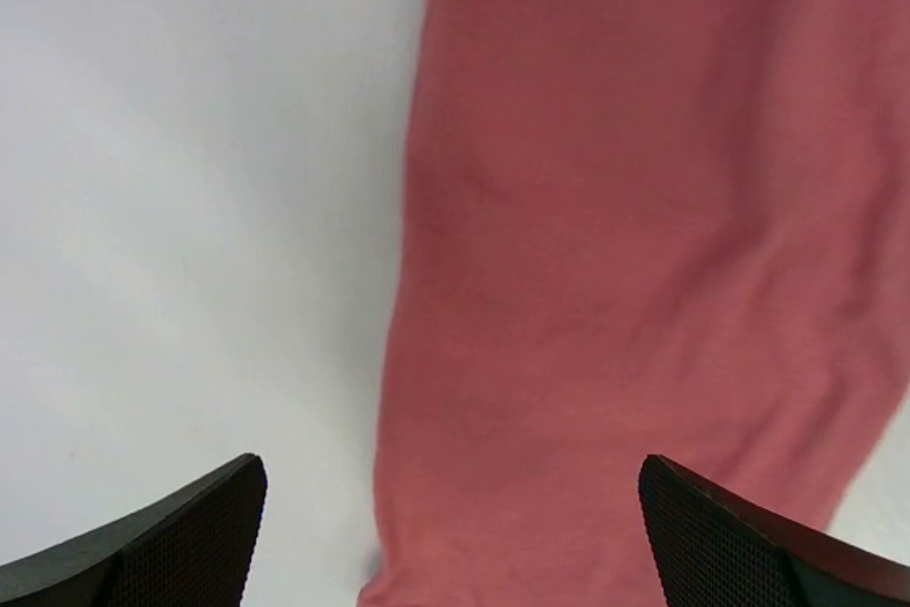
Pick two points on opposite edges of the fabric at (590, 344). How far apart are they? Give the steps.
Physical size: about 18.0 cm
Opposite edges: (393, 323), (909, 380)
Apparent size = sqrt((909 - 393)^2 + (380 - 323)^2) = 519 px
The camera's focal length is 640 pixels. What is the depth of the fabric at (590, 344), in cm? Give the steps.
Depth = focal length * physical size / apparent size = 640 * 18.0 / 519 = 22.2 cm
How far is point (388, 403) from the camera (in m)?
0.264
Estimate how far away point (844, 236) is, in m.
0.194
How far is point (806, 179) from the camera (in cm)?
19.0
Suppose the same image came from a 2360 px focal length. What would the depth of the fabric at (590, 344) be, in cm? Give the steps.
Depth = focal length * physical size / apparent size = 2360 * 18.0 / 519 = 81.8 cm
